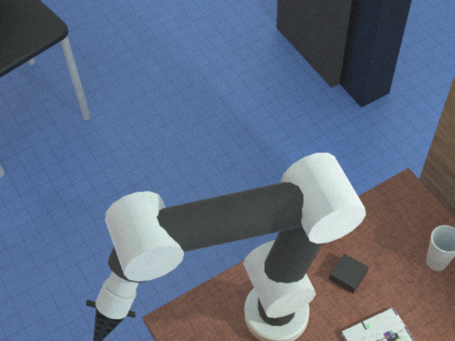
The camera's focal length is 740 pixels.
A string stretched from the cup at (443,242) to the box at (348,273) would measure 0.22 meters.
Comparing the cup at (443,242) with pixel (72,304), the object at greater depth is pixel (72,304).
From pixel (360,55) to pixel (175,66) it is 0.75 meters.
The distance between the camera and pixel (360,55) comes out to 2.60 meters.
